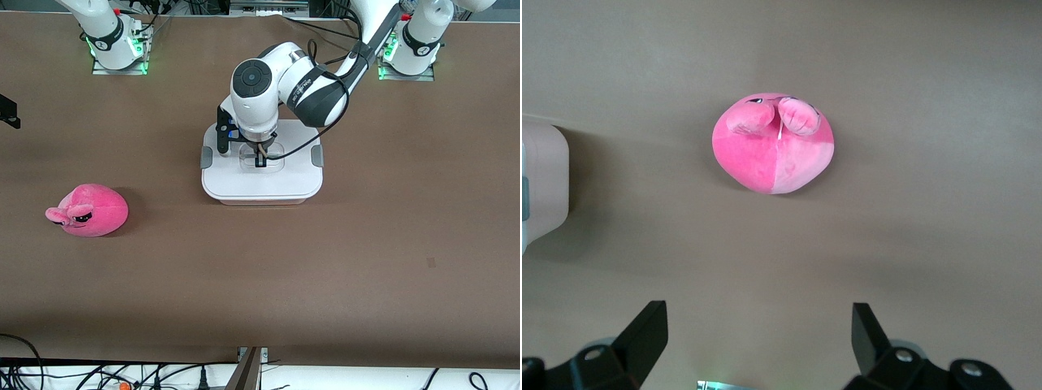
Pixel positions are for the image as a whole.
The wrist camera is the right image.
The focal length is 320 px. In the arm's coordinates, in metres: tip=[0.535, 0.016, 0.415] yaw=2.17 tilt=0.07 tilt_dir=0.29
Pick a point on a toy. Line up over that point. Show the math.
Toy: pixel (774, 145)
Where the gripper would land: (780, 187)
Offset right in the image: about -0.004 m
Offset up in the image: about 0.079 m
Image right, in the arm's axes = (cos(yaw), sin(yaw)) = (cos(2.17), sin(2.17)) = (-0.564, 0.826)
Image up, in the arm's axes = (-sin(yaw), cos(yaw)) = (-0.826, -0.564)
Move = offset right * image right + offset up * image up = -0.004 * (-0.564, 0.826) + 0.079 * (-0.826, -0.564) = (-0.063, -0.048) m
Target = tip + move = (0.535, 0.016) + (-0.063, -0.048) = (0.472, -0.032) m
Length of the move = sqrt((-0.063)^2 + (-0.048)^2) = 0.079 m
Lined up to begin with (within 0.02 m)? 0.079 >= 0.02, so no
